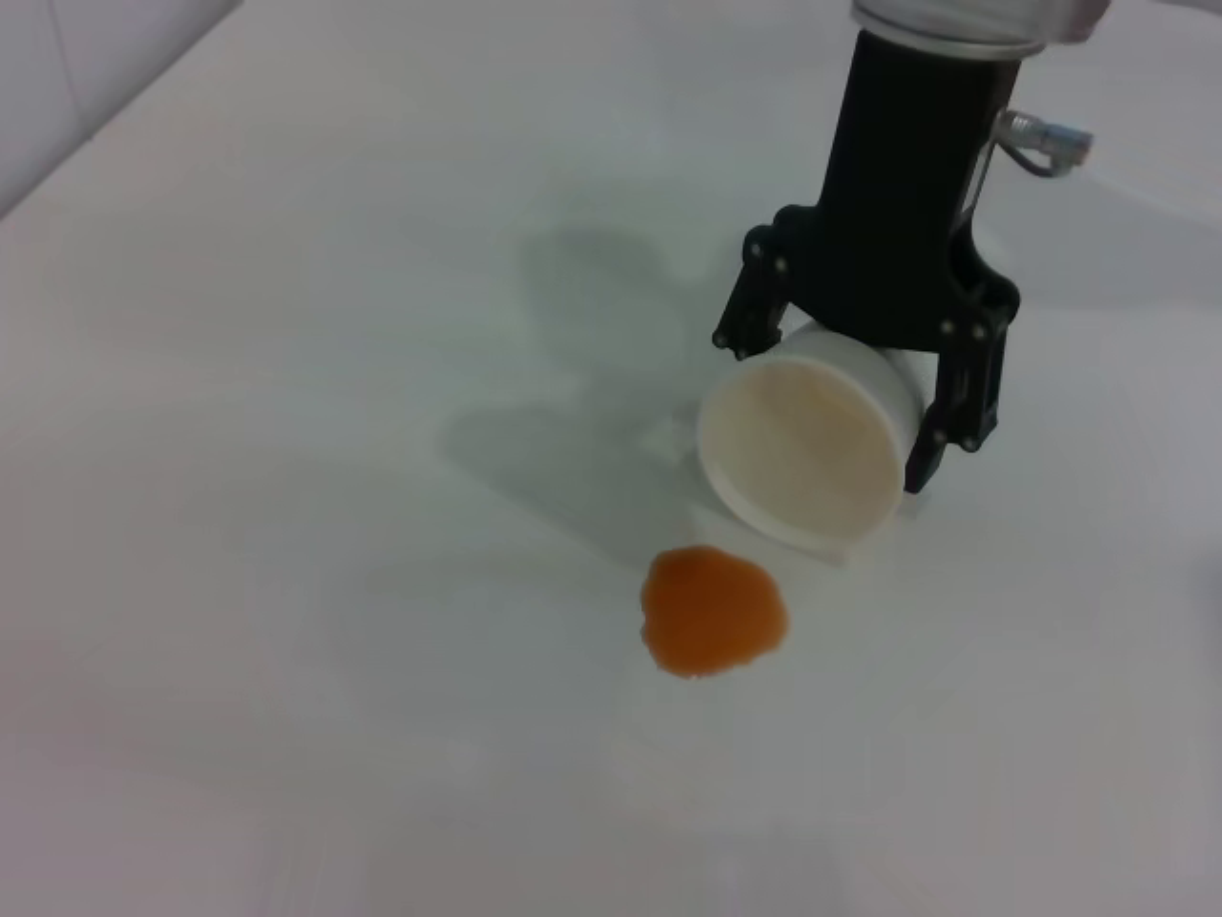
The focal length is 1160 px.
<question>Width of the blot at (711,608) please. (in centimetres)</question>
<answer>4.8 centimetres</answer>
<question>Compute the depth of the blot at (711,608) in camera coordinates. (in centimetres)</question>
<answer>38.5 centimetres</answer>
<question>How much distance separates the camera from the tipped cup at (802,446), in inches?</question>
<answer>15.8 inches</answer>
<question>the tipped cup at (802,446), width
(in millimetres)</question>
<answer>73 millimetres</answer>
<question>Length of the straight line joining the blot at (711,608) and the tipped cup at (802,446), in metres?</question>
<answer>0.066 metres</answer>
